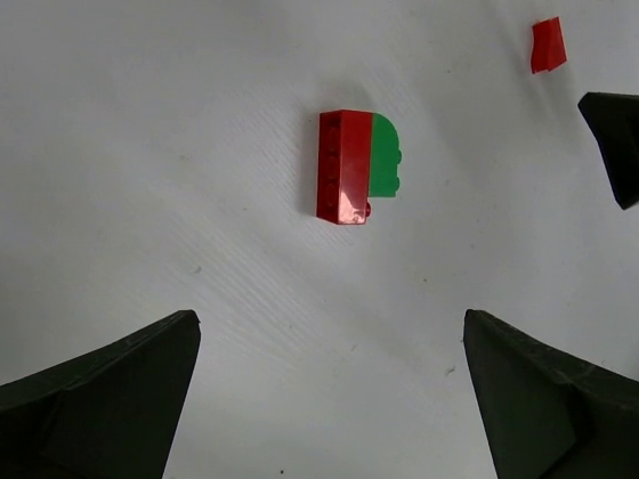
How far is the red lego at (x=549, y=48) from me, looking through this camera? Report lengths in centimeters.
Approximately 32 cm.
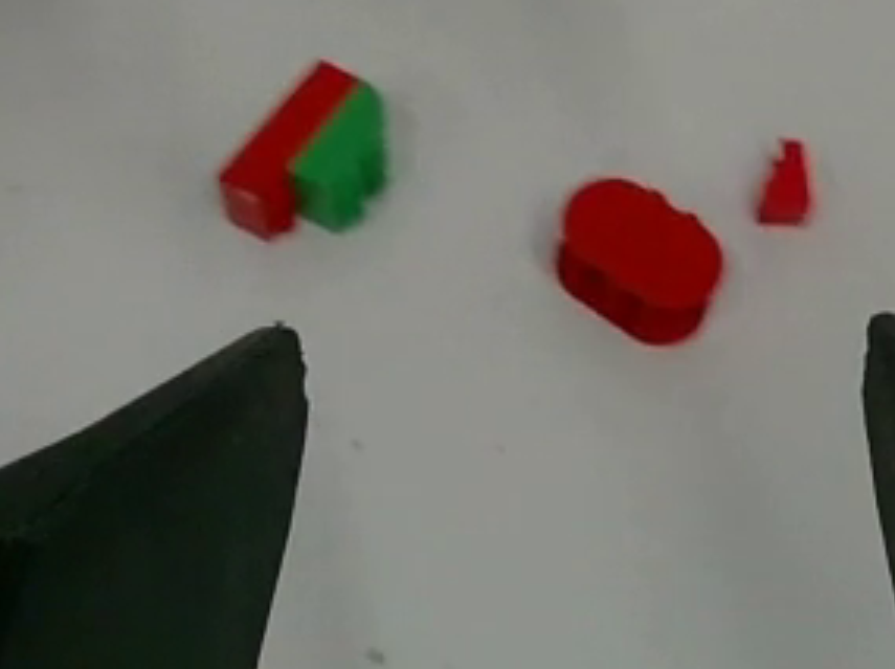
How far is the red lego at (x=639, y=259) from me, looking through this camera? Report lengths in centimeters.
Approximately 44 cm.
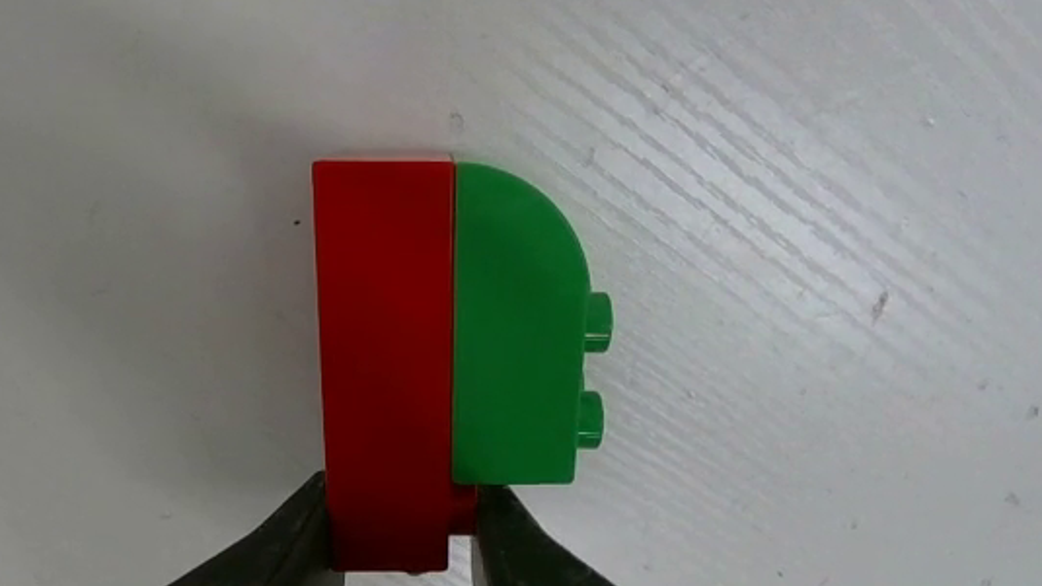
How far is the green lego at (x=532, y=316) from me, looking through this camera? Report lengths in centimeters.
Approximately 11 cm.
